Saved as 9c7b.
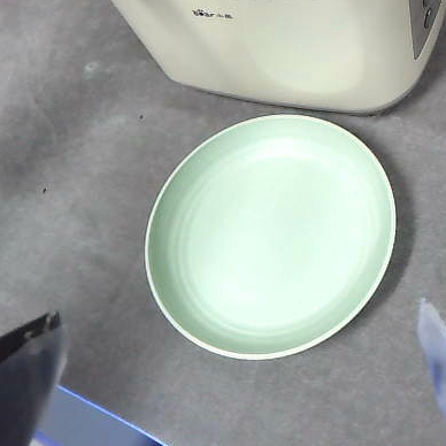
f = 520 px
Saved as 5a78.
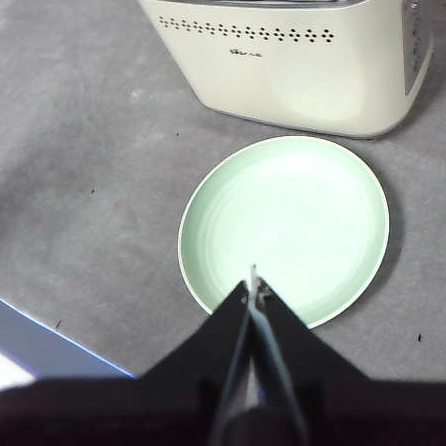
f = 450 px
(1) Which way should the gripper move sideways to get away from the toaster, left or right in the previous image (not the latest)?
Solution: Left.
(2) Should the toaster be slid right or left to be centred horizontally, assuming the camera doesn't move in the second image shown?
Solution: Left.
